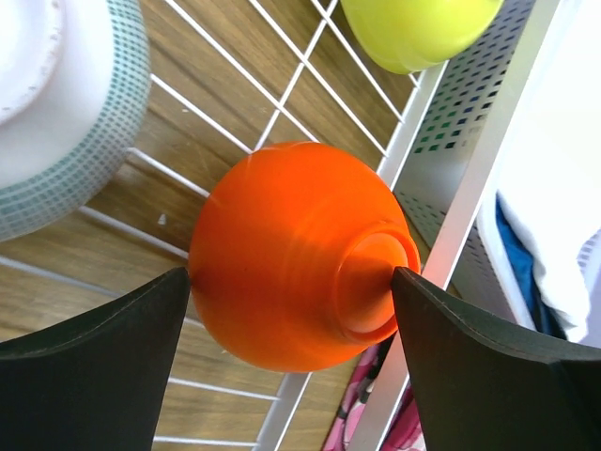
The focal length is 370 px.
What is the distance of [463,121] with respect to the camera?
0.248 meters

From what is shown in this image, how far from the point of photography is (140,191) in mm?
182

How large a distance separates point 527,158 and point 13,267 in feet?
0.907

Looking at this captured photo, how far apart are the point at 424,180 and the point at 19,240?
232 mm

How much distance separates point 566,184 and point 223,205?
0.238m

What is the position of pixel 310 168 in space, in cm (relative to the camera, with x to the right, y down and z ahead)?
(0.3, -2.2, 14.1)

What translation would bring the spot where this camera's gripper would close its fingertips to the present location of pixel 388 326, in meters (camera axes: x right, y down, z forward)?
(0.041, 0.021, 0.002)

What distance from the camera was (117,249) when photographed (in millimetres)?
180

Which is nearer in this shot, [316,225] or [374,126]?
[316,225]

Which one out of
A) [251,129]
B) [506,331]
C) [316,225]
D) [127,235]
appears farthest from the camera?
[251,129]

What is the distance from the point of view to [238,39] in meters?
0.200

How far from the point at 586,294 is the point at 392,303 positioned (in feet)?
0.727

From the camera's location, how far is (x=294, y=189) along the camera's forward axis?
0.442ft

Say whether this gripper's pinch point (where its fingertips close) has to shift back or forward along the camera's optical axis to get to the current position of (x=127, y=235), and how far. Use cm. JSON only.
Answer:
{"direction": "forward", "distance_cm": 3.3}

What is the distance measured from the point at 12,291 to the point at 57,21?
136 mm

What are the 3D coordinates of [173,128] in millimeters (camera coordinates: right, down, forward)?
(-66, -50, 186)

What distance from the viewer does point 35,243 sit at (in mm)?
158

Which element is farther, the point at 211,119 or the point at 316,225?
the point at 211,119

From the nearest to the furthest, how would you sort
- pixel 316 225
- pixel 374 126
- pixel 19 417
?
1. pixel 19 417
2. pixel 316 225
3. pixel 374 126

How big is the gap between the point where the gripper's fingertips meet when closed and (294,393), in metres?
0.089

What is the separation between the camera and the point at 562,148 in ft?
0.801

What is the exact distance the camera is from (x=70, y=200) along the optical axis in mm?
97

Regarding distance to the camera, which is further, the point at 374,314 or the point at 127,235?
the point at 127,235

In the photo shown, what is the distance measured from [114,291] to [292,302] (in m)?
0.106

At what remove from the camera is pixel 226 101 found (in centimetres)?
20.2

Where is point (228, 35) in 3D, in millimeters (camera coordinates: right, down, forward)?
(-40, -103, 196)

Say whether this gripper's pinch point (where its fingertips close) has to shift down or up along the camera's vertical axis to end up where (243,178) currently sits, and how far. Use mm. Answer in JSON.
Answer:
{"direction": "up", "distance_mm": 39}
